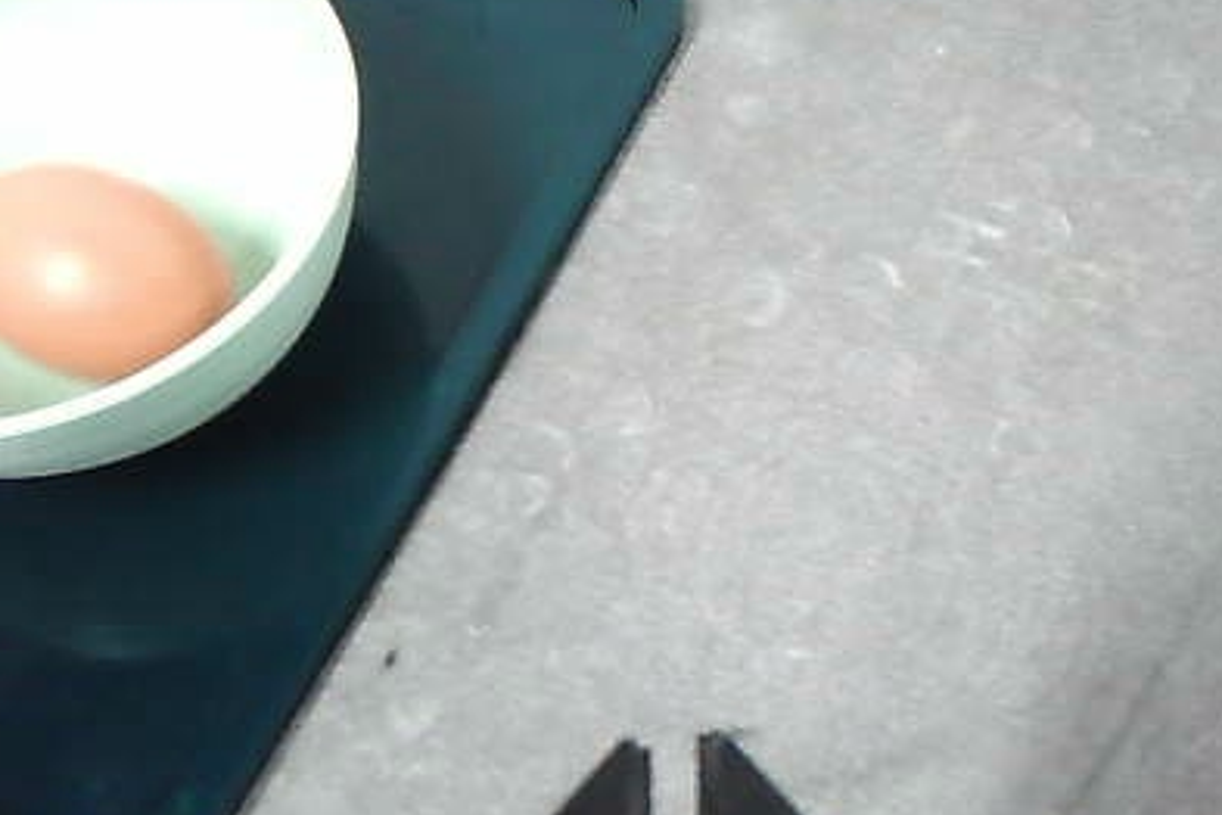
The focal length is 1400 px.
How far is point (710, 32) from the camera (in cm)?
36.4
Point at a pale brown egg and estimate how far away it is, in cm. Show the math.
Pixel: (79, 265)
Edge pixels: (9, 340), (154, 194)
Size in the image = sqrt((154 - 9)^2 + (340 - 194)^2) = 206 px
Physical size: about 4.2 cm
Depth = focal length * physical size / size in the image = 1400 * 4.2 / 206 = 28.5 cm
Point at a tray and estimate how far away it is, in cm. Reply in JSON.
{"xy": [32, 685], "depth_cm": 28.4}
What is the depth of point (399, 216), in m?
0.335
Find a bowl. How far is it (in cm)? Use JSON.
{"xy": [101, 23], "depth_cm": 31.9}
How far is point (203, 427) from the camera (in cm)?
31.0
